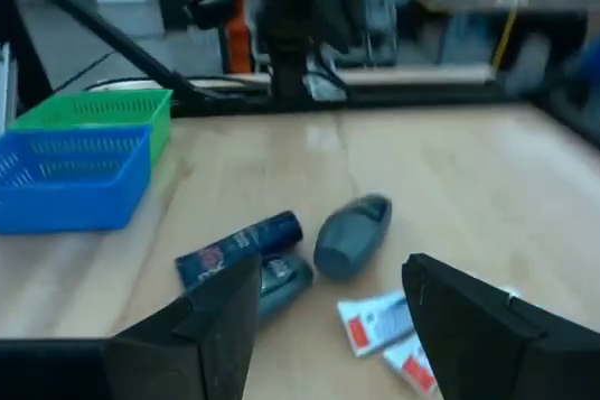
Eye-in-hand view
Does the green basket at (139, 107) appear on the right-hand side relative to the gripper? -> no
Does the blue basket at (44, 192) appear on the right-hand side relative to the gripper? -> no
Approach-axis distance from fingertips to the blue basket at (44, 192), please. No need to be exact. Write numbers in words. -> one hundred seventy-nine millimetres
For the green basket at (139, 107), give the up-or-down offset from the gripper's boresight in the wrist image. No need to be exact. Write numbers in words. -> eleven millimetres up
